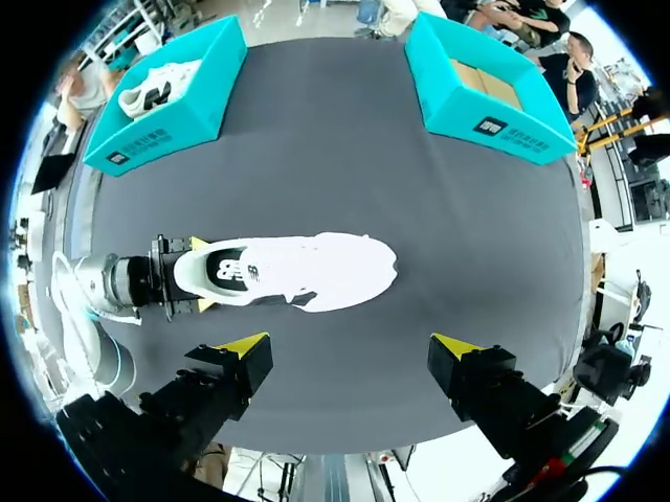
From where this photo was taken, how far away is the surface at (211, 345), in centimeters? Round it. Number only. 31
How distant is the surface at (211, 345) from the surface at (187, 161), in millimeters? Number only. 349
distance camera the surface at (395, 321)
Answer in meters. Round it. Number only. 0.34
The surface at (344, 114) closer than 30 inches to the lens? yes
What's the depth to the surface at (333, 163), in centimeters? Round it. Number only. 33
